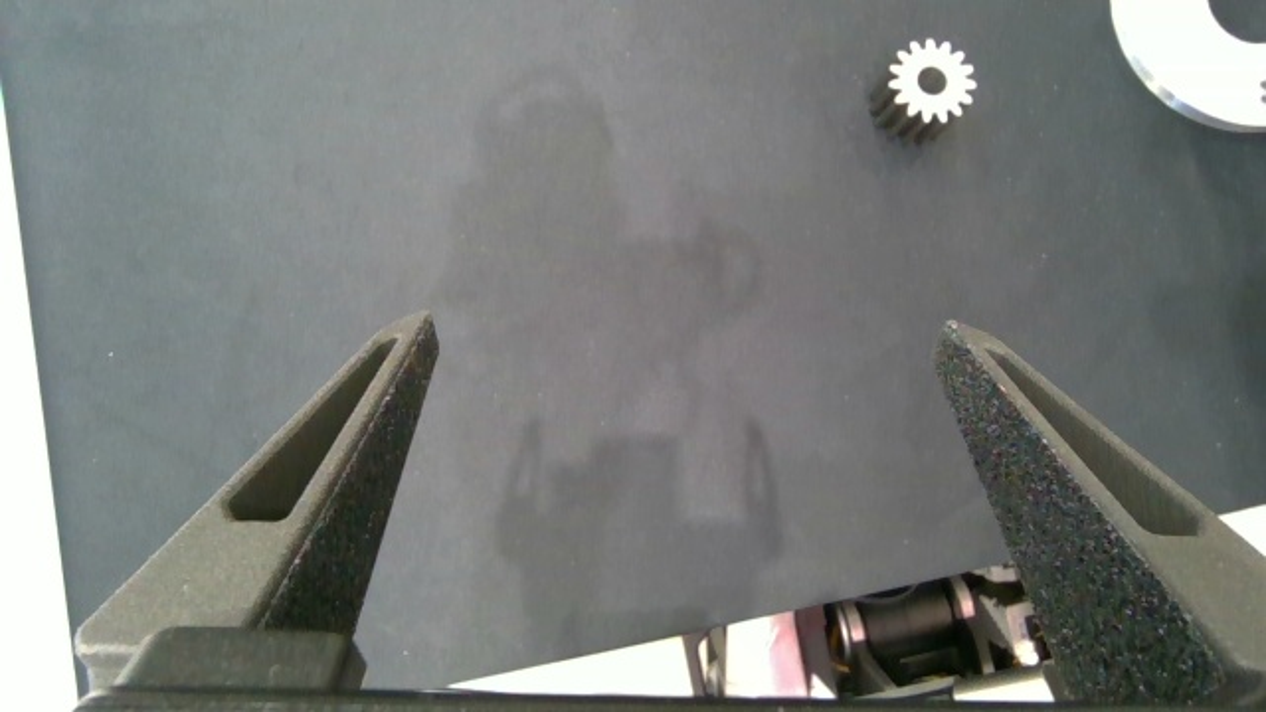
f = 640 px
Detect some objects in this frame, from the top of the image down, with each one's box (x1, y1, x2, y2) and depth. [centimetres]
- silver metal ring: [1112, 0, 1266, 133], 33.5 cm
- small metal gear: [870, 40, 977, 144], 31.9 cm
- silver metal ring: [837, 601, 866, 663], 83.6 cm

